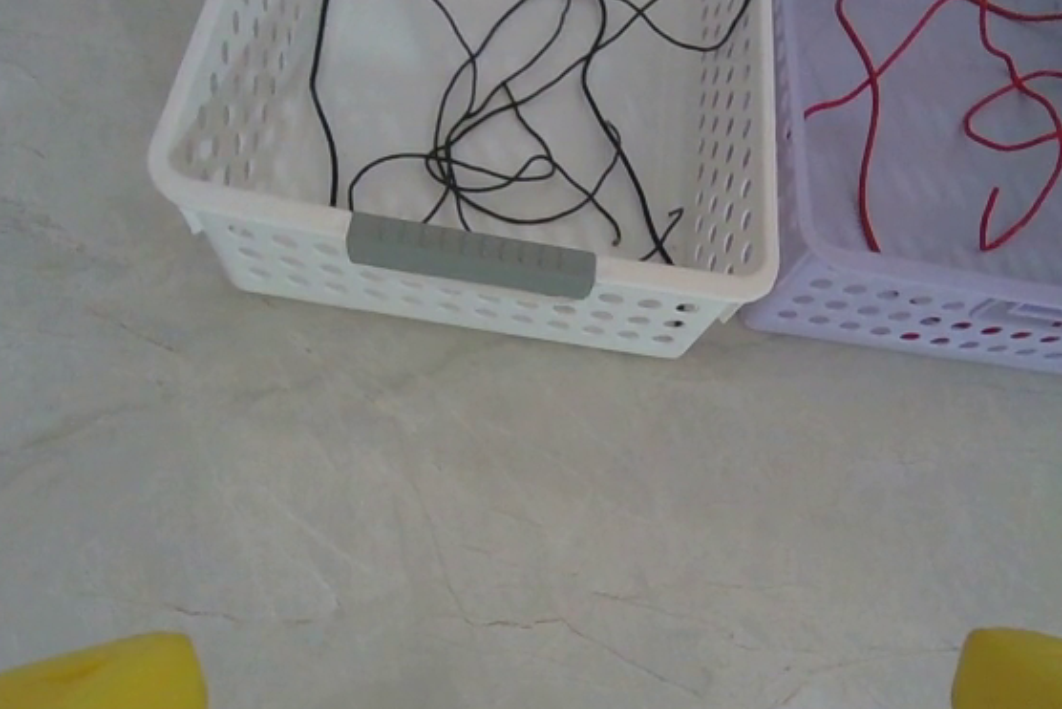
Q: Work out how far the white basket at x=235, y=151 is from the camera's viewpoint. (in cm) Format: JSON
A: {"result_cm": 28.9}
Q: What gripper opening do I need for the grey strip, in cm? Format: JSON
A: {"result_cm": 1.6}
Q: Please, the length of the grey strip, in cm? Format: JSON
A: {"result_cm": 7.8}
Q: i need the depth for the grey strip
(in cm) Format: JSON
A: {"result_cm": 23.6}
